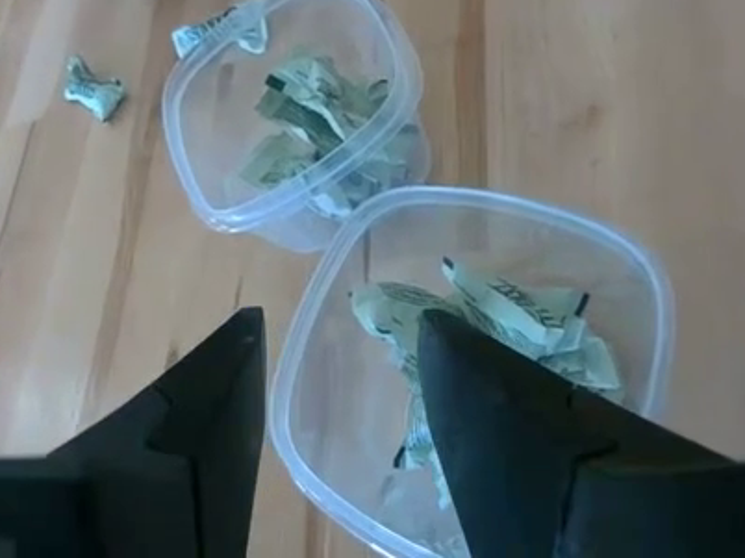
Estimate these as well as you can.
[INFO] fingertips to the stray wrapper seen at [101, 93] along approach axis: 241 millimetres
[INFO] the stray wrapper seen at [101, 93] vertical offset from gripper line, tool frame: 13 millimetres up
